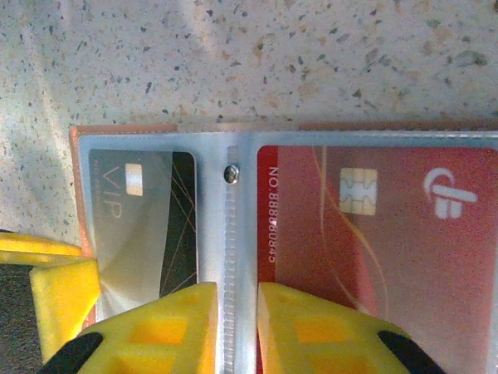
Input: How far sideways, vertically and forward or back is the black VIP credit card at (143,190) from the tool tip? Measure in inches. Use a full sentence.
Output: In the end effector's own frame, reaching the black VIP credit card at (143,190) takes a move of 1.3 inches to the left, 0.8 inches up and 1.1 inches forward.
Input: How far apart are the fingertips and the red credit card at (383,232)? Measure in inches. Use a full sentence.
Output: The red credit card at (383,232) is located 1.7 inches from the end effector's fingertips.
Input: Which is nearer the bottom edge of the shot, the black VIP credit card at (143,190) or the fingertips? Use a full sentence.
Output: The fingertips are nearer the bottom of the shot than the black VIP credit card at (143,190).
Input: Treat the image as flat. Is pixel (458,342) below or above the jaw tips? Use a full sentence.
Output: In the image, pixel (458,342) is below the jaw tips.
